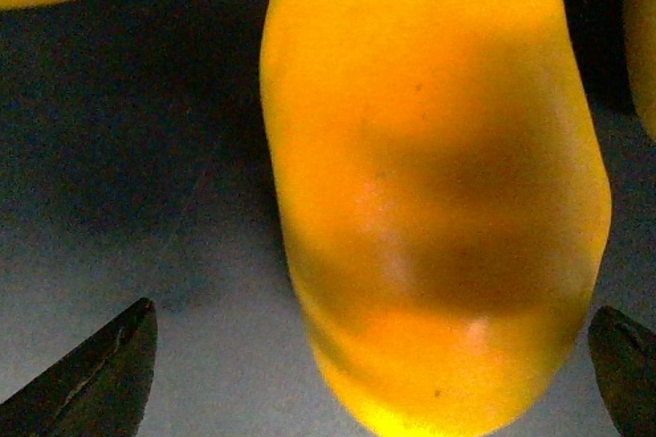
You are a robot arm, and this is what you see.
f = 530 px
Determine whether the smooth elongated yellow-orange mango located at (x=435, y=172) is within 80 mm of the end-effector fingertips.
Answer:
yes
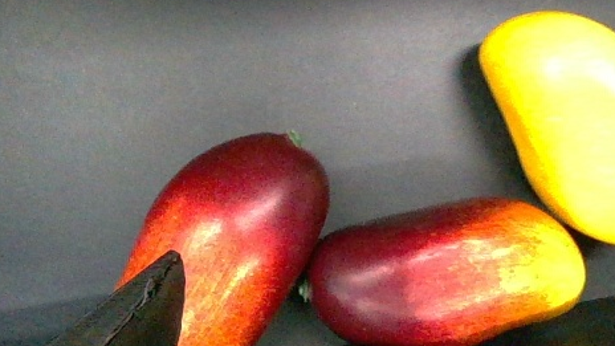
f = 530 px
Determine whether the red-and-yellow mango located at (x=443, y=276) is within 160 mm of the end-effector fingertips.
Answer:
yes
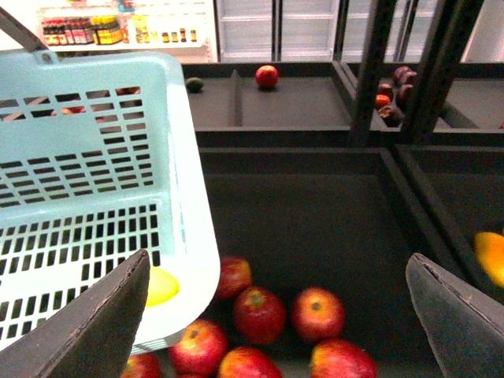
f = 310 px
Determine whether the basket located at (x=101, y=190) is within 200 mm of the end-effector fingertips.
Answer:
no
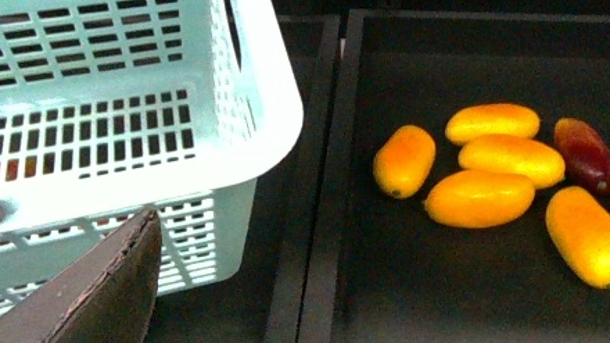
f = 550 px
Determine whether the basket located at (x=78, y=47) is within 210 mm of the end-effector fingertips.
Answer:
no
